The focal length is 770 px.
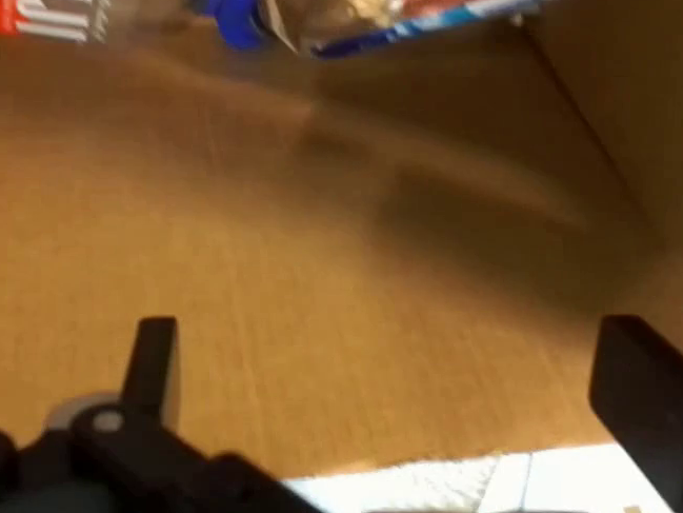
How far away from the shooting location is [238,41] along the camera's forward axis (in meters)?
0.365

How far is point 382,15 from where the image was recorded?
313mm

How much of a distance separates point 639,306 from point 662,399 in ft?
0.457

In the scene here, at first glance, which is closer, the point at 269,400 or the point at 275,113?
the point at 269,400

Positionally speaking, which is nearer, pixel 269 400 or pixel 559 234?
pixel 269 400

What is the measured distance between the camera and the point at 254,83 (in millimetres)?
346

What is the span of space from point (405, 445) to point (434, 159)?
5.30 inches

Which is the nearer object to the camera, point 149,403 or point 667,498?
point 149,403

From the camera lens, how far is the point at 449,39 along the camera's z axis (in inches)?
15.16

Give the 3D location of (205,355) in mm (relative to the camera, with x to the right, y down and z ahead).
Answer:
(-43, 31, 240)

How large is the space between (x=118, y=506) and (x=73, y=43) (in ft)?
0.996

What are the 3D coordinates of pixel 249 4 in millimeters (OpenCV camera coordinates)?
(-43, -117, 357)

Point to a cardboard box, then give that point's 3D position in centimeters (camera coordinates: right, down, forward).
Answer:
(11, 229), at (-12.2, -1.0, 27.4)

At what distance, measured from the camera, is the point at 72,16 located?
1.037 ft

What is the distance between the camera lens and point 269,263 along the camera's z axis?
27.0 centimetres

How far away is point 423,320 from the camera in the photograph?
0.257m

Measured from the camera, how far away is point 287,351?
0.801 ft

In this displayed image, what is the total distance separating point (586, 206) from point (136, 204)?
17.2cm
